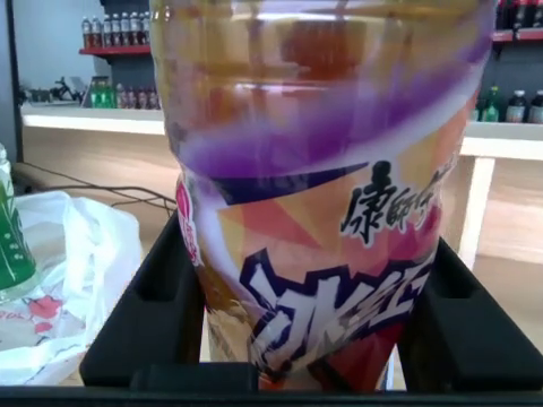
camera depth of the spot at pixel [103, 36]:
80 inches
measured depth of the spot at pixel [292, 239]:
3 inches
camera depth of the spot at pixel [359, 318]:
3 inches
